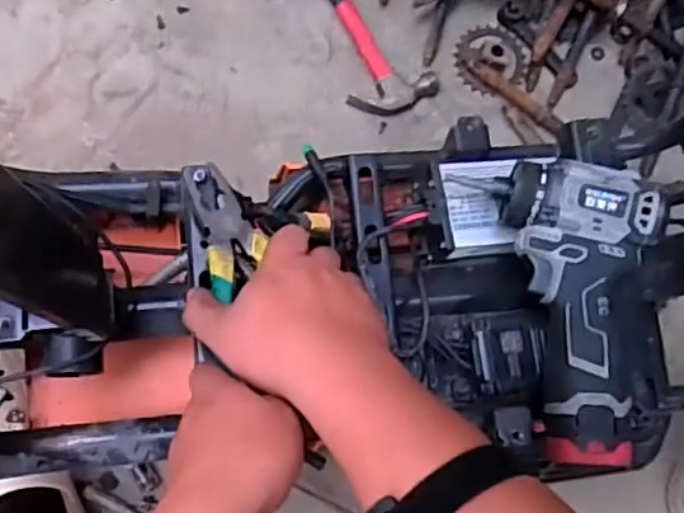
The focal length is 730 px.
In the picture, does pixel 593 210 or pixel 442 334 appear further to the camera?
pixel 442 334

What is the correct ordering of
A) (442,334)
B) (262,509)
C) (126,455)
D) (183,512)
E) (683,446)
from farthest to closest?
(683,446) → (442,334) → (126,455) → (262,509) → (183,512)

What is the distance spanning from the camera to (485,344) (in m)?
0.55

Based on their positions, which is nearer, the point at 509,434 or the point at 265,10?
the point at 509,434

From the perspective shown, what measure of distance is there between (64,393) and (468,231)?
34.2cm

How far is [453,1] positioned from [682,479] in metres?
0.61

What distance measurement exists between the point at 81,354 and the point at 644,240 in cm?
38.2

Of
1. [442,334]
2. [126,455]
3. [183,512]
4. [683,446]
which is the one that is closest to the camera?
[183,512]

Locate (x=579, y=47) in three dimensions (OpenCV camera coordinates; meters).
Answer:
(0.281, -0.248, 0.921)

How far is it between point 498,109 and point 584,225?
1.398ft

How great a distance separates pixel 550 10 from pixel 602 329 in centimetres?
54.6

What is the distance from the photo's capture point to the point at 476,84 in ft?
2.98

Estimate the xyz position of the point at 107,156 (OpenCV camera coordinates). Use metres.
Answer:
(-0.272, -0.115, 0.831)

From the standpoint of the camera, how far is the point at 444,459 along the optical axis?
0.32 m

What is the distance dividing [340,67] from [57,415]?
534 mm

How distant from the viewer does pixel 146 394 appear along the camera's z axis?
58.2 centimetres

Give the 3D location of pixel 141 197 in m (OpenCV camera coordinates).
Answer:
(-0.152, -0.044, 0.546)

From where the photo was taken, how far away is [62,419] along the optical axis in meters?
0.56

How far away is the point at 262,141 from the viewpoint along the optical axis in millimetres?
863

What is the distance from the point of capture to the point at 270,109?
2.852ft

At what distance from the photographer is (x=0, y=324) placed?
46.9cm

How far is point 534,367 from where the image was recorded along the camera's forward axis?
53.7 cm
